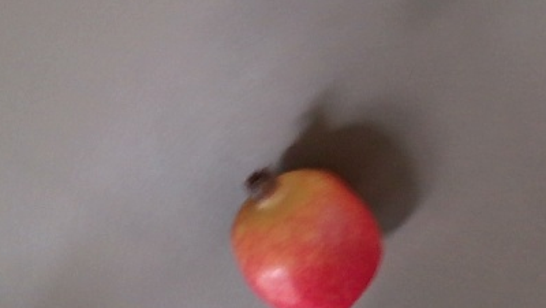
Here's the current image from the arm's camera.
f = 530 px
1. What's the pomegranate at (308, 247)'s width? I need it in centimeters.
7.8 cm.
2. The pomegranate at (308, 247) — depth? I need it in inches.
9.3 in.
